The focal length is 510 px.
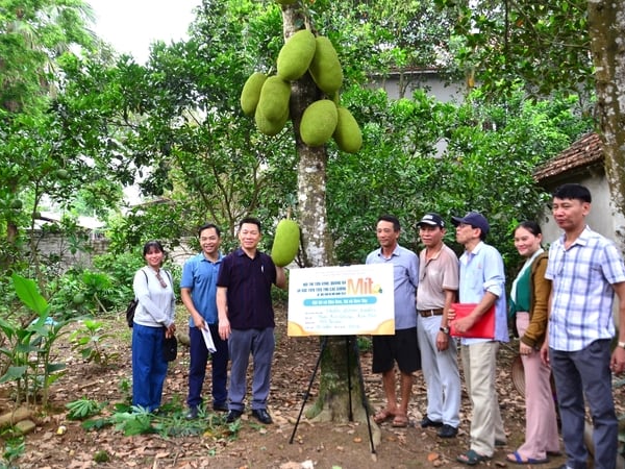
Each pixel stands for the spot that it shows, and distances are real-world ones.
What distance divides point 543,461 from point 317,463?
1.62 m

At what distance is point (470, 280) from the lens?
3.84 m

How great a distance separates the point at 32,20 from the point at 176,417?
615 inches

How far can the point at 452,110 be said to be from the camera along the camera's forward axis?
21.5ft

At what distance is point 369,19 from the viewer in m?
14.7

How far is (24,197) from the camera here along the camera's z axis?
840cm

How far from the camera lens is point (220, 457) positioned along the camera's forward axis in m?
3.68

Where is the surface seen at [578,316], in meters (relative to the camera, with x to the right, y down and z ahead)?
(1.63, 0.50, 3.10)

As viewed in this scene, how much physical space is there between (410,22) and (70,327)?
12.0 m

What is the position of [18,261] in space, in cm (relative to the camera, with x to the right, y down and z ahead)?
(-327, 30, 572)

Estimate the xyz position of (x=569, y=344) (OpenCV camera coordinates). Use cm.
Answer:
(159, 68, 313)

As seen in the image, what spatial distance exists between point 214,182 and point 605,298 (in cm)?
473

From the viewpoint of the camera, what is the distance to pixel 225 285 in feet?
14.1

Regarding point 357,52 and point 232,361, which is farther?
point 357,52

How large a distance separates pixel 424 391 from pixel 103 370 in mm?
3953

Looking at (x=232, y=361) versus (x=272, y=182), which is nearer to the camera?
(x=232, y=361)

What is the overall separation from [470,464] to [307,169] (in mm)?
2473

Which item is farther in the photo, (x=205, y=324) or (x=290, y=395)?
(x=290, y=395)

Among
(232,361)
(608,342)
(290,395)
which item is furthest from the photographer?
(290,395)

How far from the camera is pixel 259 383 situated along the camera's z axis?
433 cm

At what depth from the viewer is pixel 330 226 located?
6.51 meters

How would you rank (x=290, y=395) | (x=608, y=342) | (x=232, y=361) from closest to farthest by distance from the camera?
(x=608, y=342), (x=232, y=361), (x=290, y=395)

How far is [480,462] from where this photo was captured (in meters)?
3.60
